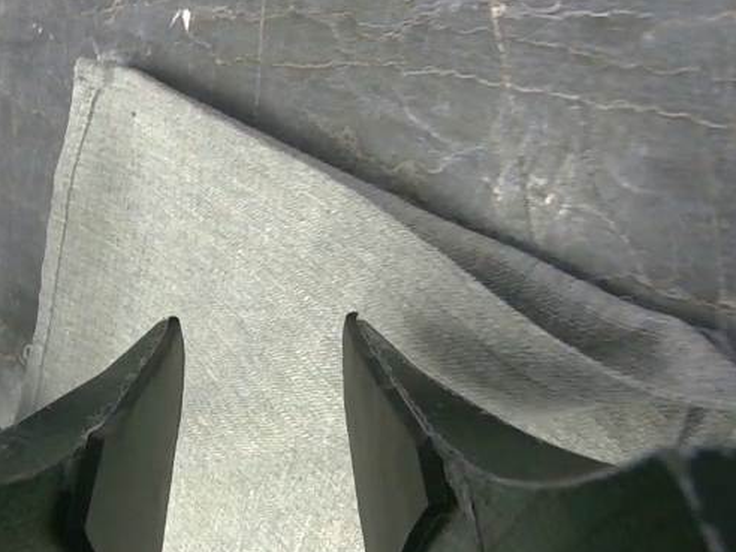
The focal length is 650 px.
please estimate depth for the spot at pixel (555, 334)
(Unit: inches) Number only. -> 6.3
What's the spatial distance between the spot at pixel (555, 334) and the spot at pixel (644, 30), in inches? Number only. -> 2.7
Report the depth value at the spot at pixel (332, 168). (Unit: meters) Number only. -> 0.197
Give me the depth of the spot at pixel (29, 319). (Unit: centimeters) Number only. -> 34.2
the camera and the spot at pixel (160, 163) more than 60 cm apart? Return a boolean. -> False
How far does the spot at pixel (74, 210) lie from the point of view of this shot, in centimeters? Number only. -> 26.8
